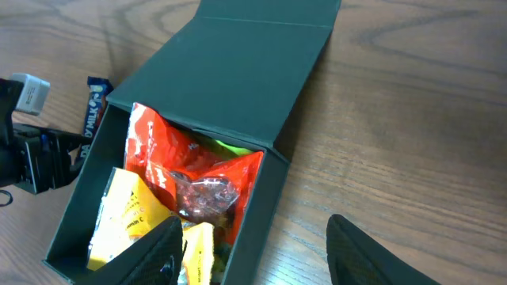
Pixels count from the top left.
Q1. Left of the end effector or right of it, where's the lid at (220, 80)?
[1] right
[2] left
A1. [2] left

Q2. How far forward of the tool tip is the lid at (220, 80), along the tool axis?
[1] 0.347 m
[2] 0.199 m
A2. [2] 0.199 m

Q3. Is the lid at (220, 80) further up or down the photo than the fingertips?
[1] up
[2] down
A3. [1] up

